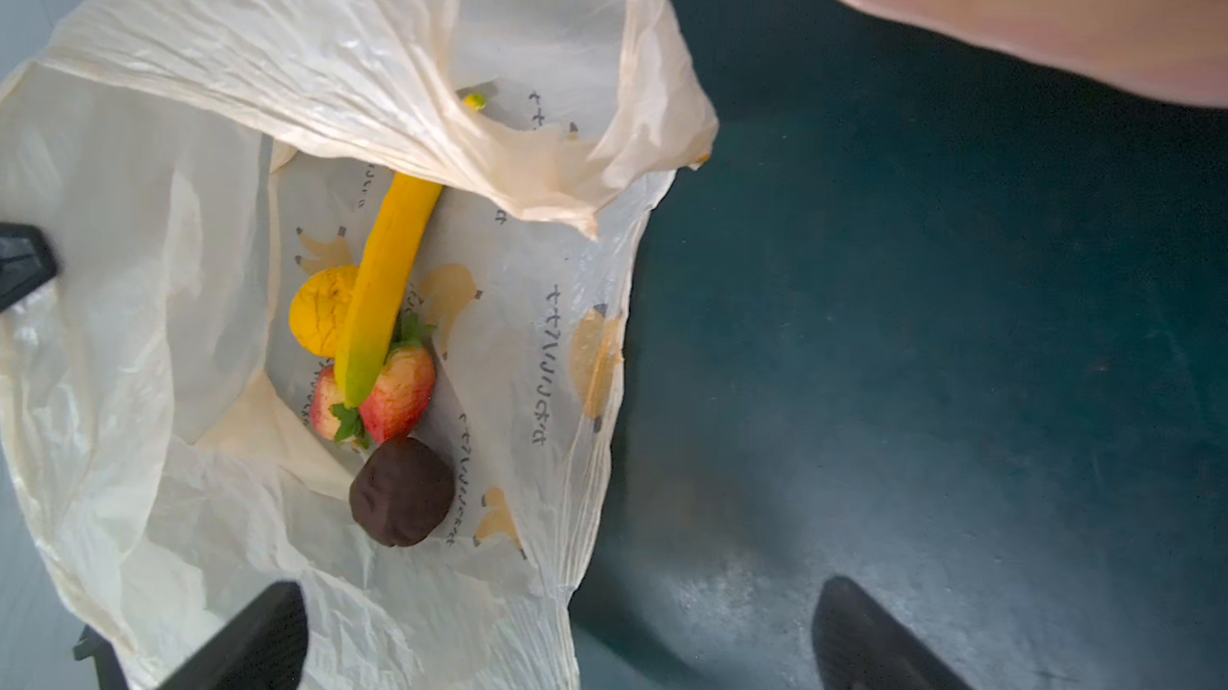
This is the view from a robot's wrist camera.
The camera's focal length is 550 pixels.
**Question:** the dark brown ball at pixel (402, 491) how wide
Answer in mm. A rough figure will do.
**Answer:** around 59mm

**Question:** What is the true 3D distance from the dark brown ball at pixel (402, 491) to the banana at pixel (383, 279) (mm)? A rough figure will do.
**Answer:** around 126mm

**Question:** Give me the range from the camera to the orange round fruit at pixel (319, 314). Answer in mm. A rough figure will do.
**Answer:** around 379mm

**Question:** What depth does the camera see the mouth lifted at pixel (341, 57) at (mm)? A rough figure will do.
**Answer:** around 140mm

